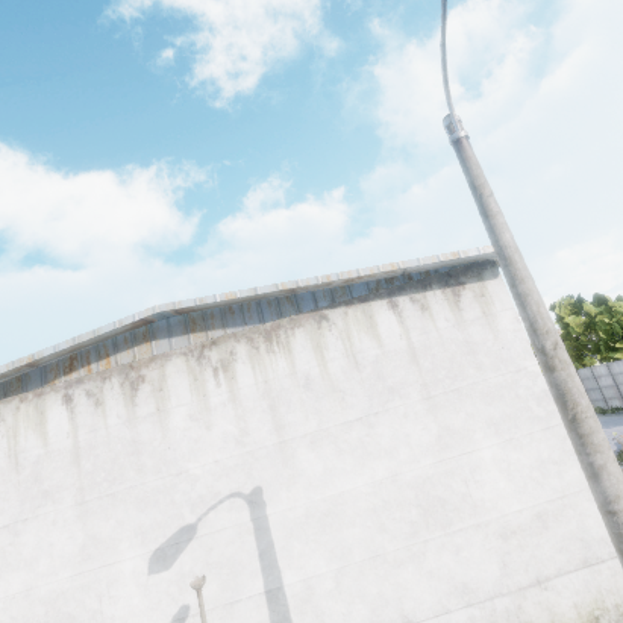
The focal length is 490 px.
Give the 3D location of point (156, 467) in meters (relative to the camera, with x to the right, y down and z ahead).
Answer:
(-3.41, 3.41, 11.58)

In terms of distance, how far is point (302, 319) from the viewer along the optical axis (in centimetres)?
1197

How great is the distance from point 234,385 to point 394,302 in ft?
14.1

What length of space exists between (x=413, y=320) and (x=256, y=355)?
3.83 m

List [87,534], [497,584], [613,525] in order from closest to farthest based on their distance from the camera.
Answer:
[613,525] < [497,584] < [87,534]

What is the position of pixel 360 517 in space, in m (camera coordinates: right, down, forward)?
(1.07, 4.33, 10.99)

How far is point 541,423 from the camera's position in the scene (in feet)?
36.1

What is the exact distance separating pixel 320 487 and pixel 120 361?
5.54 meters

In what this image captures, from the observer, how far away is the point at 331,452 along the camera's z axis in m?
11.3

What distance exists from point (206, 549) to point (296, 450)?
2.67 meters

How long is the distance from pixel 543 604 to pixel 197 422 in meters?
8.09

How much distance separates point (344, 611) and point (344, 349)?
5228mm

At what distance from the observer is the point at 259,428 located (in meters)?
11.5

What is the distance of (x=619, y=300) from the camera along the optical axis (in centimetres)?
4056

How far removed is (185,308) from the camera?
11770 millimetres

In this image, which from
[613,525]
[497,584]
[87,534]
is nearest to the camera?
[613,525]

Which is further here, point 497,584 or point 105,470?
point 105,470

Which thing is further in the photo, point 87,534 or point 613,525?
point 87,534

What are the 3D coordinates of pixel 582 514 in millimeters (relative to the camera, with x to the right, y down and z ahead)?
(5742, 4224, 10601)

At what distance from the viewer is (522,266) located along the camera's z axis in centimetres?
616

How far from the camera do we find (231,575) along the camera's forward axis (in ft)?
36.1

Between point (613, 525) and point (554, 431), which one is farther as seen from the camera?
point (554, 431)

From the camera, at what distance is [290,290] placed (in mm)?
11698
